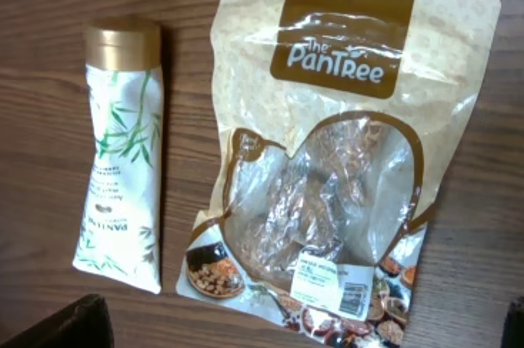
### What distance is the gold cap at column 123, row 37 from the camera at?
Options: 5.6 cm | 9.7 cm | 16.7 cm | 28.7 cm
28.7 cm

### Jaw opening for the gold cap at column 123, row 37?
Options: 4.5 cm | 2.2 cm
4.5 cm

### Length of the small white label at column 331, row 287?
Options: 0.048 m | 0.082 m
0.048 m

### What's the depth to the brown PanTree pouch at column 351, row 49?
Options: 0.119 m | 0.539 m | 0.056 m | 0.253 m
0.253 m

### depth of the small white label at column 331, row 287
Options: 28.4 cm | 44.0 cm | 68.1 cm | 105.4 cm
28.4 cm

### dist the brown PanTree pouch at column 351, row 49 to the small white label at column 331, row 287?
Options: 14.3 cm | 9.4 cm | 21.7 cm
14.3 cm

